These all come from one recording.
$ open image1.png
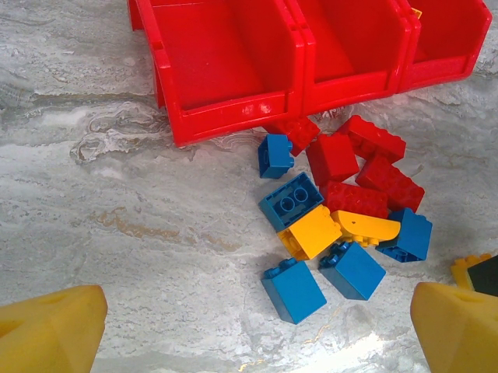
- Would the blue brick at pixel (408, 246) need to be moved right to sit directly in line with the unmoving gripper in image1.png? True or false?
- false
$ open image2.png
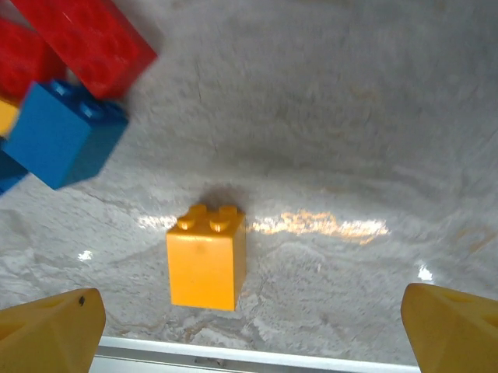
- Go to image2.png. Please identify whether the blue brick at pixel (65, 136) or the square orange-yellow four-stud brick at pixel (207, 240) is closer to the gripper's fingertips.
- the square orange-yellow four-stud brick
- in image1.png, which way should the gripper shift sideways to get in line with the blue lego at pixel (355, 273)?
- right
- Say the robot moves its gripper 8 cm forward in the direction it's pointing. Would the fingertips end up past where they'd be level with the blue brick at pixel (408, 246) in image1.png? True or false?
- false
